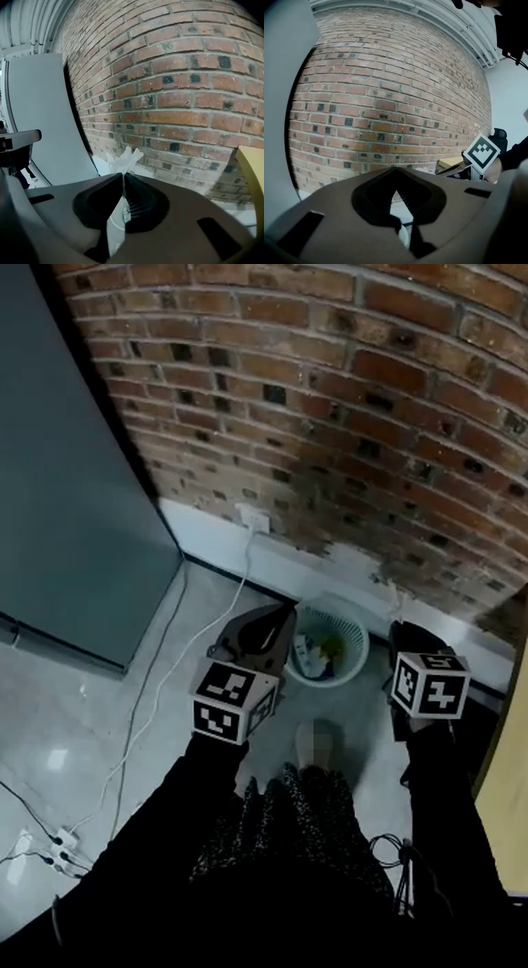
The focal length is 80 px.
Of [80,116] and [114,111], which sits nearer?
[114,111]

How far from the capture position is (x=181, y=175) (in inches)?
12.38

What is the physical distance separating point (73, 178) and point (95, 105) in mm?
792

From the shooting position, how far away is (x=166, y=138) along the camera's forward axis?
0.30 metres

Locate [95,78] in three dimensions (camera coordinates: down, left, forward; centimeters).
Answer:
(-31.4, 20.5, 36.8)

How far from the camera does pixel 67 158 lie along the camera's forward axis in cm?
57.5

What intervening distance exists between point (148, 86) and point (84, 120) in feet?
2.08

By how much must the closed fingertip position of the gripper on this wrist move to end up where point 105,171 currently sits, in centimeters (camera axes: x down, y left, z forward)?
(38.7, 27.7, 66.5)

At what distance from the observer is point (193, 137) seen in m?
0.24

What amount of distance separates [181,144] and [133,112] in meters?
0.23

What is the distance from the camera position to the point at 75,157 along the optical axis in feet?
2.10

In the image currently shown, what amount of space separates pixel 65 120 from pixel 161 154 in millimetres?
770

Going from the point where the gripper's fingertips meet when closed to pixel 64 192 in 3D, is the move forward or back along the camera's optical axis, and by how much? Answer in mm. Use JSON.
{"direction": "back", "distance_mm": 65}

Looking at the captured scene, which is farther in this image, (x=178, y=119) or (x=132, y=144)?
(x=132, y=144)

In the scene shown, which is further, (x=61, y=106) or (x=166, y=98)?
(x=61, y=106)

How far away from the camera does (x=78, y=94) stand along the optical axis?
21.11 inches

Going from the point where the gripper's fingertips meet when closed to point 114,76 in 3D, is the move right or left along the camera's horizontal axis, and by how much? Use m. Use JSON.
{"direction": "left", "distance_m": 0.056}

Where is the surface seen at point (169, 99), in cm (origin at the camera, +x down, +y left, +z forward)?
(-10.7, -12.5, 23.9)

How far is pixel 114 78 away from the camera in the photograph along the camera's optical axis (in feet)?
1.02

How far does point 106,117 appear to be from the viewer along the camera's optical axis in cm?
44.1

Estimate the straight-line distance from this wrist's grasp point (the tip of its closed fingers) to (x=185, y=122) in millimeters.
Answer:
255

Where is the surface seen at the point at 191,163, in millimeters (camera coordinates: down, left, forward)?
(125, -247, 269)

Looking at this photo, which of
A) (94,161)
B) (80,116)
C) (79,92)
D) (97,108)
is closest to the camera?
(97,108)

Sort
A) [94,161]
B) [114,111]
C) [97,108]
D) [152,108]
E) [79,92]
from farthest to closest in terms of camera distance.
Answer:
[94,161], [79,92], [97,108], [114,111], [152,108]

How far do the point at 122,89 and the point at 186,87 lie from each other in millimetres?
244

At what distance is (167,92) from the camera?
232mm

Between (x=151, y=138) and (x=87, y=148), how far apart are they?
863 millimetres
